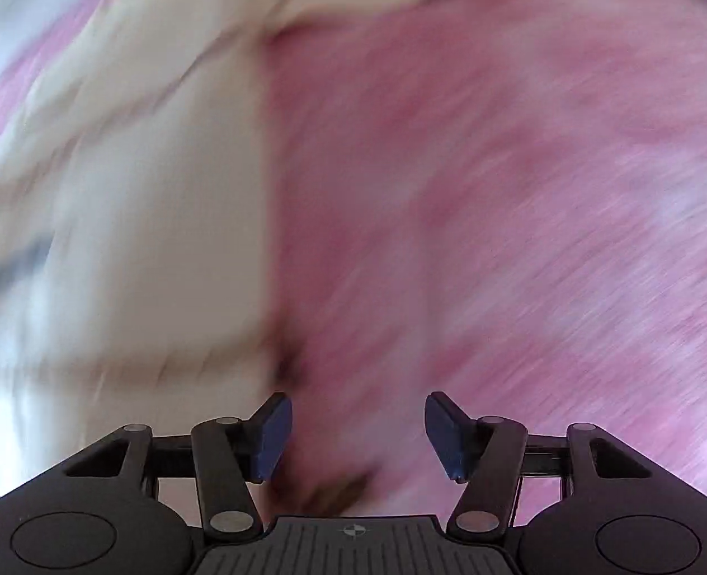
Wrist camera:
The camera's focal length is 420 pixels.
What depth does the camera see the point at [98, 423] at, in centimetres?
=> About 22.0 centimetres.
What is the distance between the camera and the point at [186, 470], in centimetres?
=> It's 8.3 centimetres away.
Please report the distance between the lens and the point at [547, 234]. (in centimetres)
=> I'd estimate 17.9 centimetres.
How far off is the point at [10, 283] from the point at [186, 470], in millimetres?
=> I'd say 348 millimetres.
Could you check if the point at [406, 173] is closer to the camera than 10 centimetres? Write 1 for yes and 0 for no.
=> 0
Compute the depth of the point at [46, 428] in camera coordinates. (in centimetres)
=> Maybe 23.2 centimetres.
